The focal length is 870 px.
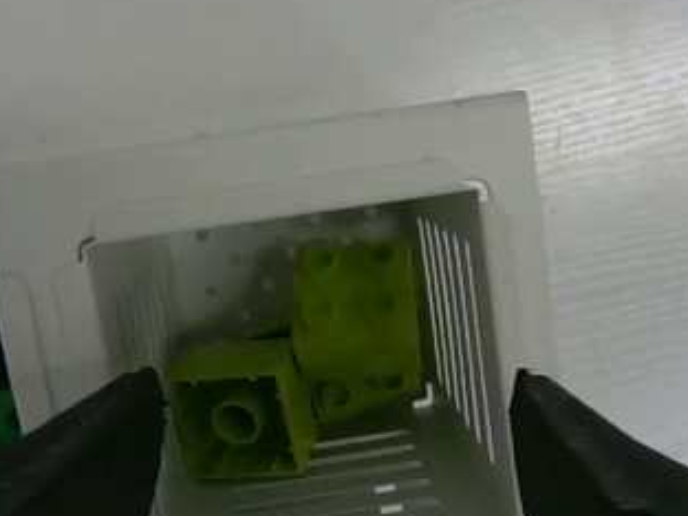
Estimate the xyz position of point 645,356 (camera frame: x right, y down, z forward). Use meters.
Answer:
(0.107, 0.035, 0.302)

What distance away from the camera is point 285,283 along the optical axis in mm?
271

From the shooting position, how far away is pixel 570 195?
0.29 m

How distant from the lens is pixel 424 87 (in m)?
0.29

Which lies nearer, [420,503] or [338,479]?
[420,503]

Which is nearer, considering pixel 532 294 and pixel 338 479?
pixel 532 294

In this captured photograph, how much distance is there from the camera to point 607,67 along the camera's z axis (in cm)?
29.0

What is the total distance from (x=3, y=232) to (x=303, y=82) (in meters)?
0.15

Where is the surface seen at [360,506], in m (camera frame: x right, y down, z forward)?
(0.004, 0.058, 0.200)

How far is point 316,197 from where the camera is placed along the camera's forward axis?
15.8cm

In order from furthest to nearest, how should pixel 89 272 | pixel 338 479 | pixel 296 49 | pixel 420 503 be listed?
pixel 296 49 → pixel 338 479 → pixel 420 503 → pixel 89 272

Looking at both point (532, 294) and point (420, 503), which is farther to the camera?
point (420, 503)

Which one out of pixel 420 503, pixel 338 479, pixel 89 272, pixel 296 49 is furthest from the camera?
pixel 296 49

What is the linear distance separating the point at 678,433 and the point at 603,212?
0.09 meters

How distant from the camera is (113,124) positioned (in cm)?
28.2

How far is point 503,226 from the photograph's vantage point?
0.16 metres

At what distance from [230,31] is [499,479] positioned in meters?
0.17

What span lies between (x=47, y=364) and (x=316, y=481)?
8.5 centimetres

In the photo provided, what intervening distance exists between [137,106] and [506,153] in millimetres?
158

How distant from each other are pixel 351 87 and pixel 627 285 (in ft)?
0.39

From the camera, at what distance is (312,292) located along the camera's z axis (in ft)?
0.77

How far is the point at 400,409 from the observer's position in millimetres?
260

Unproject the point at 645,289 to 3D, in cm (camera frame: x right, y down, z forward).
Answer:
(10.6, 1.1, 29.9)
